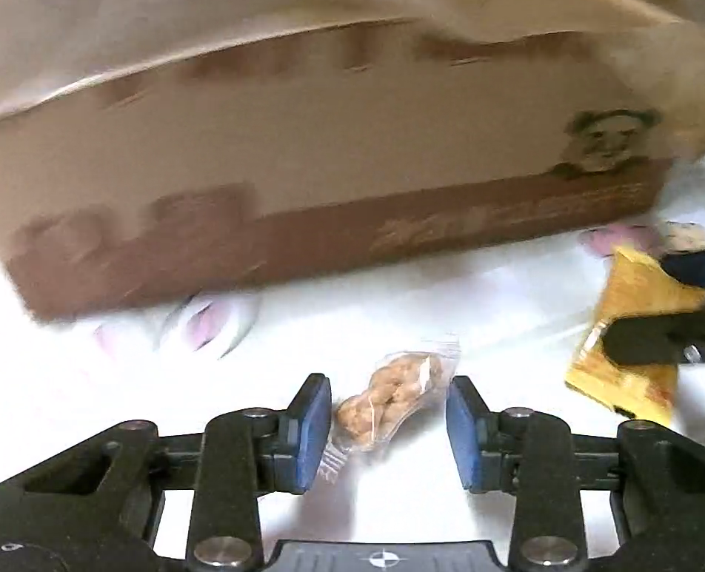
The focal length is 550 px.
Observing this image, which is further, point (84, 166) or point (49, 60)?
point (84, 166)

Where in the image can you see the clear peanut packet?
[389,399]

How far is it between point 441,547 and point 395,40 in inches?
4.96

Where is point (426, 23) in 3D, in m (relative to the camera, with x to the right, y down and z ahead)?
(0.019, -0.071, 0.137)

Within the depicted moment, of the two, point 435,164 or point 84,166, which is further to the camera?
point 435,164

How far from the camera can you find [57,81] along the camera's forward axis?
120mm

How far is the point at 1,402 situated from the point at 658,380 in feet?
0.77

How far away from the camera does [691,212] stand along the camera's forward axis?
0.830ft

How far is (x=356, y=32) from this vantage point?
0.14 m

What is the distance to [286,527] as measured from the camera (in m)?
0.15

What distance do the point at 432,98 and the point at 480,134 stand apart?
0.03 metres

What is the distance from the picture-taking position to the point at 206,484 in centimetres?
7.9

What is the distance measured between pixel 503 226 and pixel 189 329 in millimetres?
127

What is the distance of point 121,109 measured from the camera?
133 millimetres

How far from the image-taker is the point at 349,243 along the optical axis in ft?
0.66

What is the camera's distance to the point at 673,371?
0.573 feet

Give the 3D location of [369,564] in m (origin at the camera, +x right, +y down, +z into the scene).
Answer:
(0.002, 0.034, 0.061)

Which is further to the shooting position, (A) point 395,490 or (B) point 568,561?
(A) point 395,490
